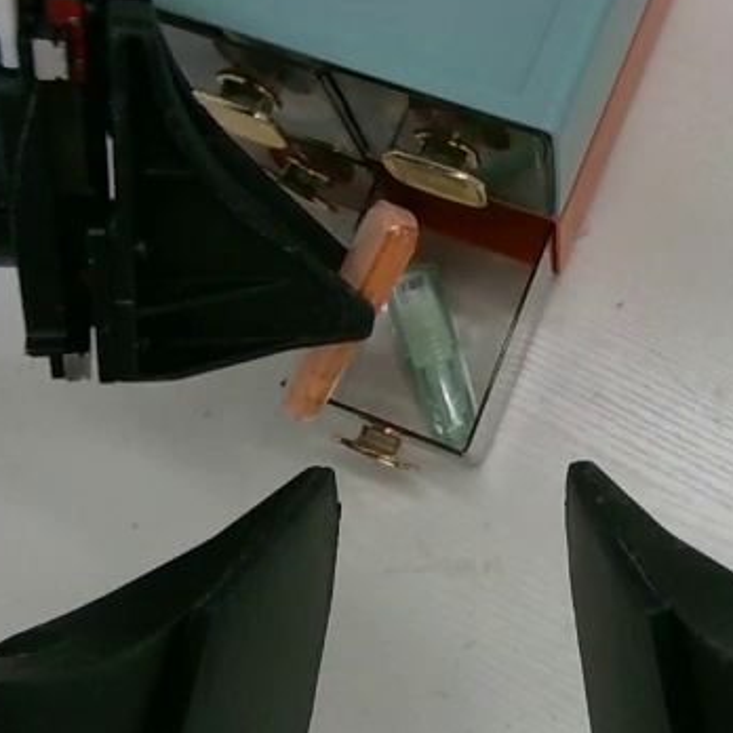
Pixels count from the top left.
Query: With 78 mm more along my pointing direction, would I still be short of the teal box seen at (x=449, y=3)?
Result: yep
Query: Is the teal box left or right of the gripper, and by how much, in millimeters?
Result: 4 left
